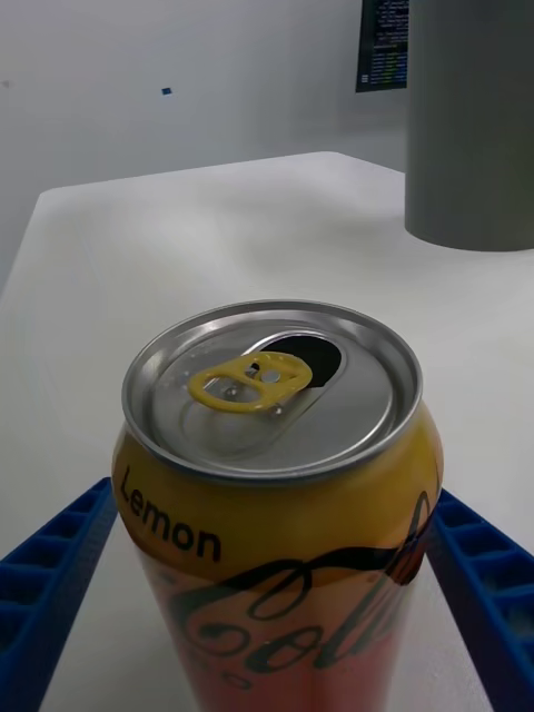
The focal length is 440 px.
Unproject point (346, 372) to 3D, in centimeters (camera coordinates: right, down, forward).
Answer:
(1.6, 0.2, 8.6)

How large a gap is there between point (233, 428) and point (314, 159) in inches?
37.67

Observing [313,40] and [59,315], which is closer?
[59,315]

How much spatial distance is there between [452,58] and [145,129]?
1.17m

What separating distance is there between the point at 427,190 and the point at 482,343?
0.22 m

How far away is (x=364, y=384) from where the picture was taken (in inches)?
3.22

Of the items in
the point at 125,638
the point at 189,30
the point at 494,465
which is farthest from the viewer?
the point at 189,30

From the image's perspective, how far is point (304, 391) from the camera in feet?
0.27

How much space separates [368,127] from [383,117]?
0.06 m

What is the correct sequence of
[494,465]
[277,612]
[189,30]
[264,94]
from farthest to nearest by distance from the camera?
[264,94] > [189,30] > [494,465] > [277,612]

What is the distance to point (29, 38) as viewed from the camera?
1.13 m

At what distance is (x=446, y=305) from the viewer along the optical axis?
1.156 ft

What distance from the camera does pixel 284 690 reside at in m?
0.09

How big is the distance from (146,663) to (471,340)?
0.27 metres

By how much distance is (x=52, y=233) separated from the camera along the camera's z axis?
0.57 m

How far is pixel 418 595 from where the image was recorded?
162mm

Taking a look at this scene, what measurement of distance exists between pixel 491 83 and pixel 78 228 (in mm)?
494

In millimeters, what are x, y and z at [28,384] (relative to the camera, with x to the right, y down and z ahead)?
(-155, 17, 288)

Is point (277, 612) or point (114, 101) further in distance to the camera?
point (114, 101)

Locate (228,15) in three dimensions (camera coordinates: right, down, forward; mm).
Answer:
(-96, -974, 1220)

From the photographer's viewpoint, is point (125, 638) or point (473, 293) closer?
point (125, 638)

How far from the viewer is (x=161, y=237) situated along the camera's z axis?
0.54 metres

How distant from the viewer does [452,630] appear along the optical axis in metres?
0.15
